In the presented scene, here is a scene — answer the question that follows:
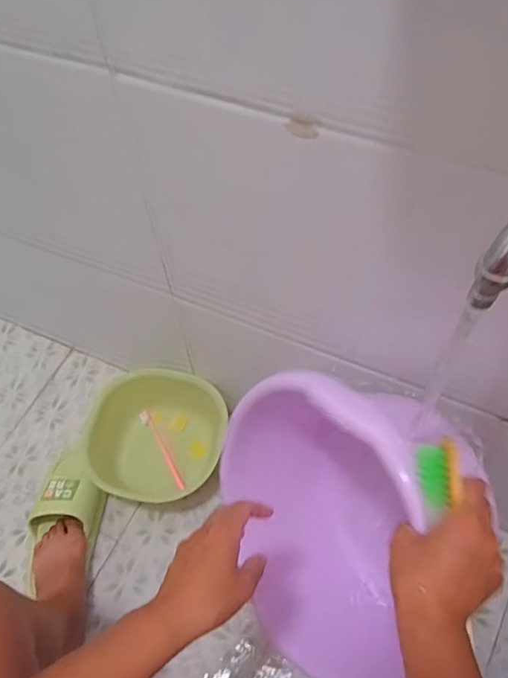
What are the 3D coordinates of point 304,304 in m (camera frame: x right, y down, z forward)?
(0.063, -0.038, 0.715)

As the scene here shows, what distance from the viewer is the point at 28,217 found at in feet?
3.951

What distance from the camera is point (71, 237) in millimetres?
1122

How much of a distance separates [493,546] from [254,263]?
0.462 m

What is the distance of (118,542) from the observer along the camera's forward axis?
878 millimetres

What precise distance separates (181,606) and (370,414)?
23.7 centimetres

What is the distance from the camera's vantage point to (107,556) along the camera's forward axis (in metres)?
0.865

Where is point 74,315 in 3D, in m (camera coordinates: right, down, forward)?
(-0.365, -0.039, 1.128)

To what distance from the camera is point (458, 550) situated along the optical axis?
0.371 m

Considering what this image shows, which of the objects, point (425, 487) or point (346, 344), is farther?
point (346, 344)

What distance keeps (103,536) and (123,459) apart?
137mm

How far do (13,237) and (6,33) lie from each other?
1.391ft

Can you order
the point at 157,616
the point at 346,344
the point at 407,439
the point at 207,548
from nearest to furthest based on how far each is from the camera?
the point at 157,616
the point at 207,548
the point at 407,439
the point at 346,344

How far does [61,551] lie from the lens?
809mm

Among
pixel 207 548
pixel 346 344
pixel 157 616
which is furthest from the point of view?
pixel 346 344

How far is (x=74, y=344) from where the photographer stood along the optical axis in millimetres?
1123

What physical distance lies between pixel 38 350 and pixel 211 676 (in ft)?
2.359

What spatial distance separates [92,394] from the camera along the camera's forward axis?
106.1 cm

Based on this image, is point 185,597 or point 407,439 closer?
point 185,597

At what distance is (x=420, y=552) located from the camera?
1.267ft

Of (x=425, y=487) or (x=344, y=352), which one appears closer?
(x=425, y=487)

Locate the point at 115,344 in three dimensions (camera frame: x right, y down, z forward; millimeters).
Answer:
(-291, 21, 1152)

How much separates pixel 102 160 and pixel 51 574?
29.85 inches
